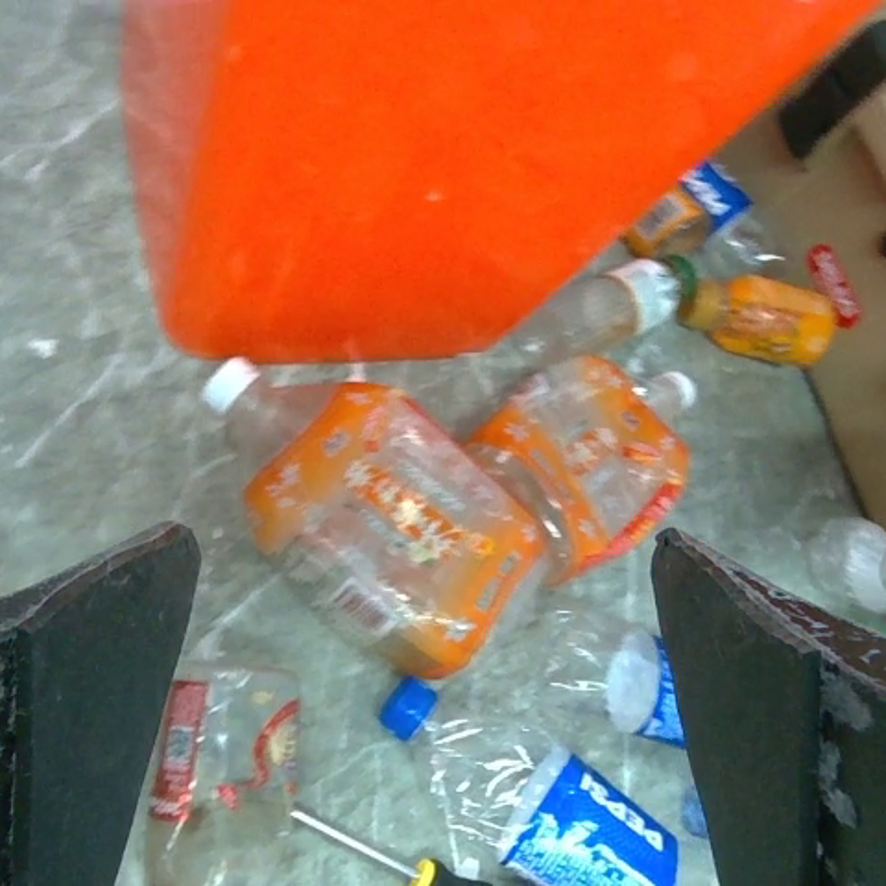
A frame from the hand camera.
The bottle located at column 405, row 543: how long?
190 mm
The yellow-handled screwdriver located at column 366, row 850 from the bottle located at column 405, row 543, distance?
151 mm
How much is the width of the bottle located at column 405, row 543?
110 mm
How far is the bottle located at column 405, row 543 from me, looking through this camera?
397 mm
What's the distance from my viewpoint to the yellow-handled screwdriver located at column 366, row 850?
390 mm
